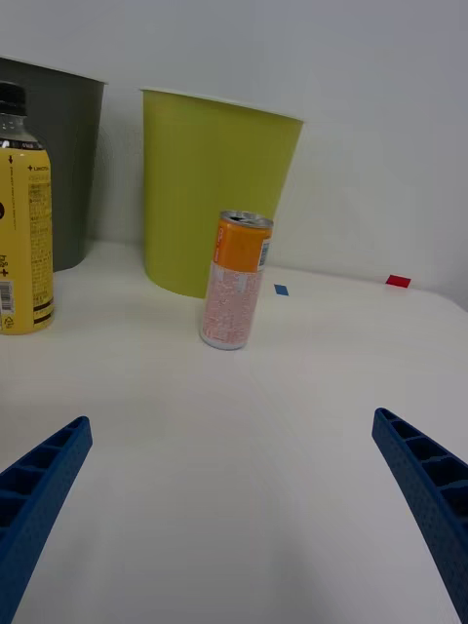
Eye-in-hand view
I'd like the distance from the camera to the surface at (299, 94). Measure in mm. Around 539 millimeters
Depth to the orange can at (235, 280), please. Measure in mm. Around 358 millimeters
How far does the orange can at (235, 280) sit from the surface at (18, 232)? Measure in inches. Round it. Around 7 inches
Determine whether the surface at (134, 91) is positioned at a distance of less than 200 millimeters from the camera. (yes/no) No
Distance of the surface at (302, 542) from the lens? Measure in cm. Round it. Around 22 centimeters
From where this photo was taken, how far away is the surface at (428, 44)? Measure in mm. Around 514 millimeters
